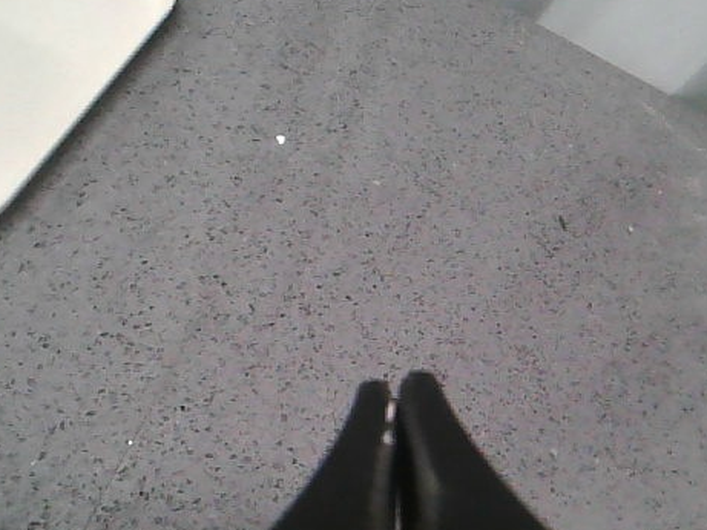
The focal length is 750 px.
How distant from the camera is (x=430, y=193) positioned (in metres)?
0.433

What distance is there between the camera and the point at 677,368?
1.407 ft

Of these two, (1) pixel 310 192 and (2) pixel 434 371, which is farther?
(1) pixel 310 192

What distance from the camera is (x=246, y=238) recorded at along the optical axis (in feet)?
1.223

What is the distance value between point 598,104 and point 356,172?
22.2 cm

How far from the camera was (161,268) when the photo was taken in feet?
1.143

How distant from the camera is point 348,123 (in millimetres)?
440

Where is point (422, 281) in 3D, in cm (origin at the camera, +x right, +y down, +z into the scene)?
(3.7, 0.9, 39.8)

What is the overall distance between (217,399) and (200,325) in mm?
35

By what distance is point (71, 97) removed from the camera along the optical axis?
377mm

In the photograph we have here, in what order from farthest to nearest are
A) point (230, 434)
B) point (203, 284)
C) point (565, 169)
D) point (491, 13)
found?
point (491, 13), point (565, 169), point (203, 284), point (230, 434)

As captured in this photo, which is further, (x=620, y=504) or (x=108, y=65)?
(x=108, y=65)

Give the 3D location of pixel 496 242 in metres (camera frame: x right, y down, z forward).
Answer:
(0.082, -0.013, 0.432)

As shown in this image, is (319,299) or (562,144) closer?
(319,299)

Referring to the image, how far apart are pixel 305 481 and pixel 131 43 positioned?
24.7 centimetres

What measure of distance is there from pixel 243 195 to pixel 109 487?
154 millimetres

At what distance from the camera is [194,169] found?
0.383 metres

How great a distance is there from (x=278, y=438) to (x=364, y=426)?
237 mm

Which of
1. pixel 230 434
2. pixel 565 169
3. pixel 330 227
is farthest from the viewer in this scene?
pixel 565 169

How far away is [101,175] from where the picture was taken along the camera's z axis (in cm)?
36.3

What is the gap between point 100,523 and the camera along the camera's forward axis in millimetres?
287

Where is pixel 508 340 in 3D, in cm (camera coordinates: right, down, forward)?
(8.2, 4.0, 39.7)

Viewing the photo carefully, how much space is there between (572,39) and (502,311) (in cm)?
30.1
